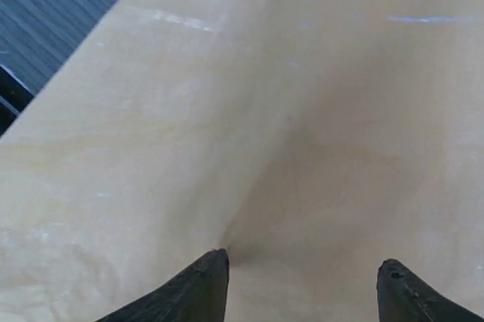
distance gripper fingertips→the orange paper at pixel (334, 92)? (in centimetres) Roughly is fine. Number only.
6

